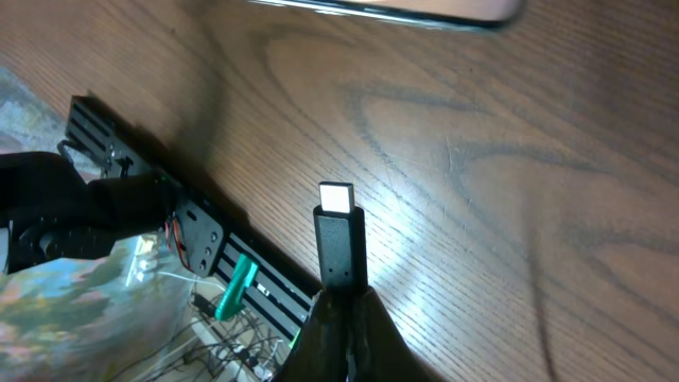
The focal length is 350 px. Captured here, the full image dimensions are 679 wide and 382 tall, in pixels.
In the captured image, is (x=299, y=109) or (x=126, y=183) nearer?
(x=299, y=109)

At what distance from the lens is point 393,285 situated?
29.1cm

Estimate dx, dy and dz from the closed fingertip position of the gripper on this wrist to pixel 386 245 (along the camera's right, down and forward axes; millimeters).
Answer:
(43, 12, 194)

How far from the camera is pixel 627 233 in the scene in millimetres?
214

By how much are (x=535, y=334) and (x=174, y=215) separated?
345 millimetres

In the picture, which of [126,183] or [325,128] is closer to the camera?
[325,128]

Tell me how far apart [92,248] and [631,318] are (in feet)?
1.347

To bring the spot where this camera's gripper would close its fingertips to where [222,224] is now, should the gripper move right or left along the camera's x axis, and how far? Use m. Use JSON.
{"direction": "left", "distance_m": 0.113}

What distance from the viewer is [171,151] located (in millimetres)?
395

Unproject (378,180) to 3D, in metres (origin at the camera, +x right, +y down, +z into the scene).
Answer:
(0.035, -0.007, 0.285)

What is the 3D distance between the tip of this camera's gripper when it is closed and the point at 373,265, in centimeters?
20.7

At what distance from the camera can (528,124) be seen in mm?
231

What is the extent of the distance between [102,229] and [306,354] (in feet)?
1.043

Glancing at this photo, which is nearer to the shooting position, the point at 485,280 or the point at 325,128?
the point at 485,280

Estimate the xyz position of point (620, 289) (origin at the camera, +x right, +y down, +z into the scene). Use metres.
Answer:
(0.183, 0.064, 0.220)

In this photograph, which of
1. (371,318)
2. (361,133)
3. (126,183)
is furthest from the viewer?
(126,183)

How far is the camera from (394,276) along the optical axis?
290 mm

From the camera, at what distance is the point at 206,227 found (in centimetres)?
34.7

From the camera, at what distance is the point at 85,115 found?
1.428ft

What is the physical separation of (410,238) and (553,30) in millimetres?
173

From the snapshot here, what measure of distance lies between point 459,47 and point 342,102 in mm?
99

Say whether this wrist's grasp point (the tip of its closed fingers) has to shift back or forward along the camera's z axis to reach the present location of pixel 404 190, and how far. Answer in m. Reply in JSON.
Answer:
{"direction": "forward", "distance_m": 0.181}

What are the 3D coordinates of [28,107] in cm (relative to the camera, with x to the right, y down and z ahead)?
(-68.7, -18.2, 76.0)

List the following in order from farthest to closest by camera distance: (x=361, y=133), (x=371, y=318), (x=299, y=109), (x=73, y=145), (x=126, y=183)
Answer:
(x=73, y=145) → (x=126, y=183) → (x=299, y=109) → (x=361, y=133) → (x=371, y=318)

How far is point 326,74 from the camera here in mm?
293

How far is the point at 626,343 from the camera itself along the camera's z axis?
22.2 cm

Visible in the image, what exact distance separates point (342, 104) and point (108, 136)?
0.304m
